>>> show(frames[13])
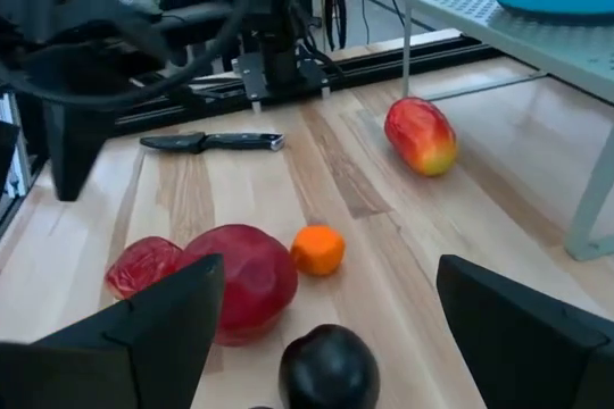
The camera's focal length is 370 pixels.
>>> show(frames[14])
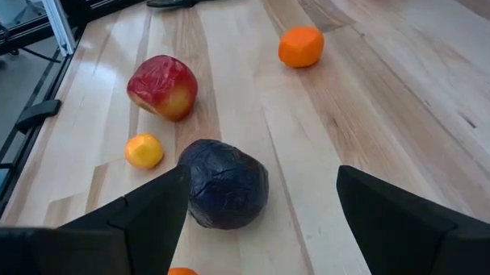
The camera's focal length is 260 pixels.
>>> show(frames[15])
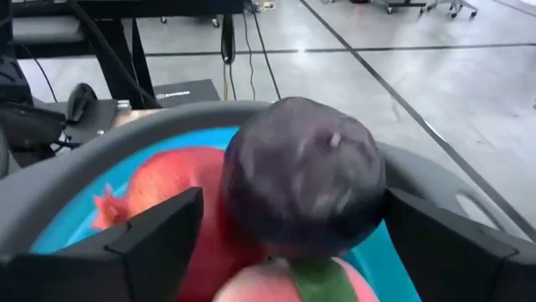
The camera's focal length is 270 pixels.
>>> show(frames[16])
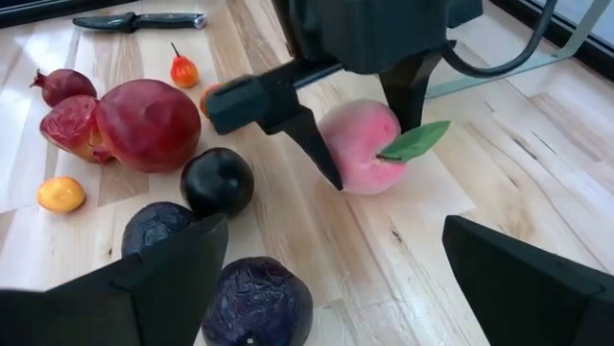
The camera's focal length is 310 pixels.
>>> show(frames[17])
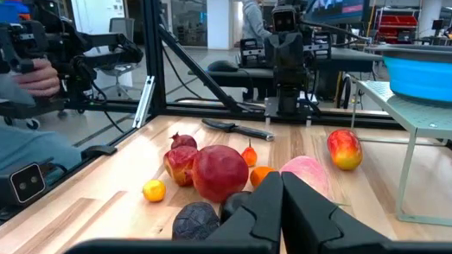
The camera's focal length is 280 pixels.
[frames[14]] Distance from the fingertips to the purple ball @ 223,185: 49 mm.
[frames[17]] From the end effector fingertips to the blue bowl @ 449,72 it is 381 mm.
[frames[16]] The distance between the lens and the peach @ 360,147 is 219 mm.
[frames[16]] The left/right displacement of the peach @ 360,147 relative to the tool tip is 26 mm right.
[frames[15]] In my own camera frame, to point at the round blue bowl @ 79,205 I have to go down.
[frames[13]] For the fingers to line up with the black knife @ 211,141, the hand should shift 123 mm left.
